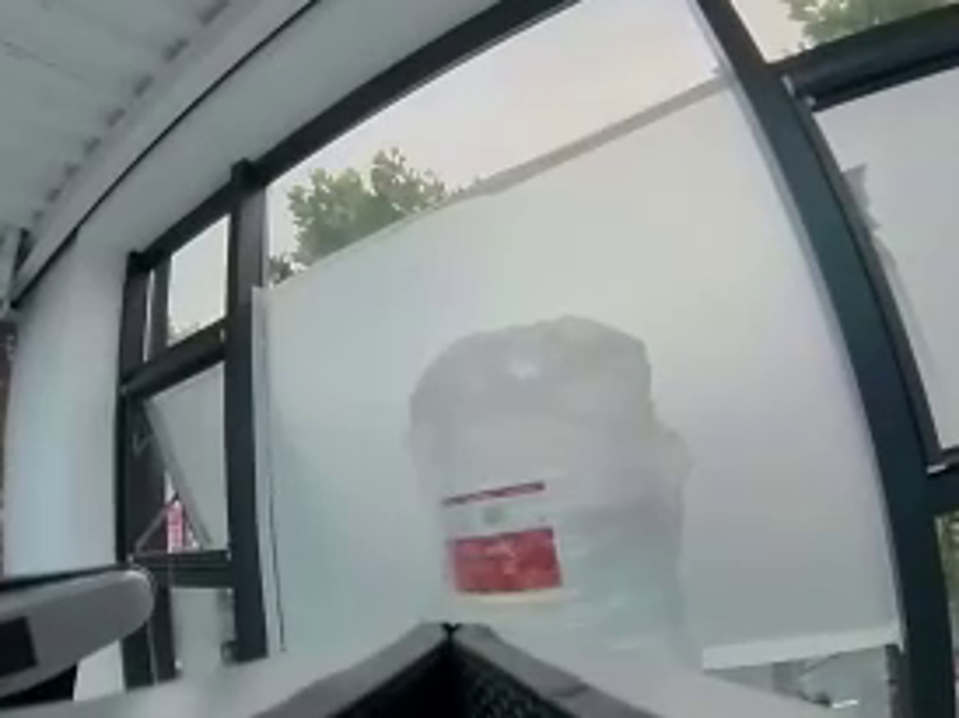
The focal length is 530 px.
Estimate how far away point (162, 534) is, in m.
1.96
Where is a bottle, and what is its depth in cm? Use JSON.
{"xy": [551, 474], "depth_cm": 47.3}
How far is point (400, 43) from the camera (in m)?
1.57
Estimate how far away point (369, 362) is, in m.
1.50
